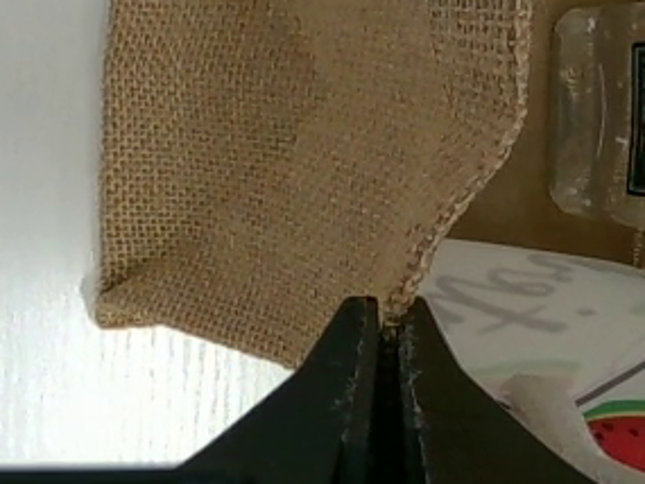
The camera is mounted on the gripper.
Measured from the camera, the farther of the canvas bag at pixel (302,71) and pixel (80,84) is pixel (80,84).
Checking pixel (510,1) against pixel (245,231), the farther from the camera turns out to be pixel (245,231).
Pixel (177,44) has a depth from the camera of 9.4 in.
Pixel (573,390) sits 7.4 in from the camera.
